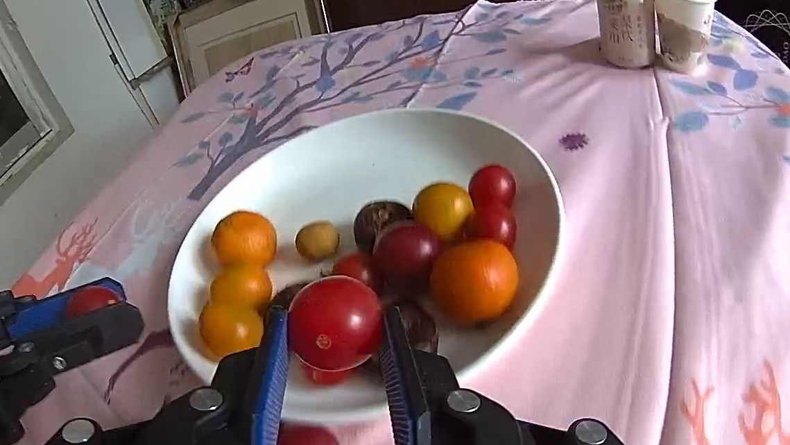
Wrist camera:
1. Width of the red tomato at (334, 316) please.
2.6 centimeters
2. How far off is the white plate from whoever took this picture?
35.2 centimeters
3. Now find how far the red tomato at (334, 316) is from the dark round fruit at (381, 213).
15.6 centimeters
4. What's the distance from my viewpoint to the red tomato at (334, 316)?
11.4 centimeters
